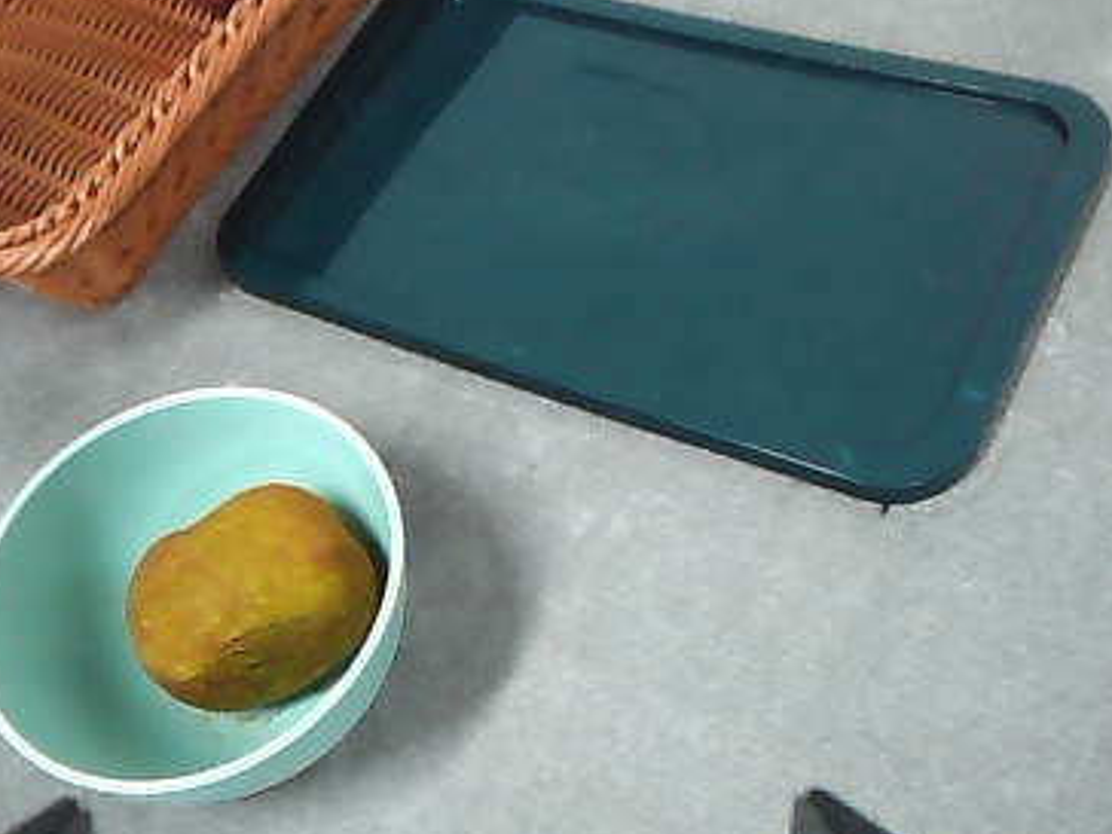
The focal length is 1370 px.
### the bowl or the plate nearer to camera
Use a full sentence.
Of the plate and the bowl, the one nearer the lens is the bowl.

### Can u tell how long the plate is
(Unit: centimeters) Use a full sentence.
The physical length of the plate comes to roughly 26.8 centimeters.

### please estimate depth for the yellow-brown fruit
(Unit: centimeters) Use a full sentence.
From where the picture was taken, the yellow-brown fruit is about 36.5 centimeters away.

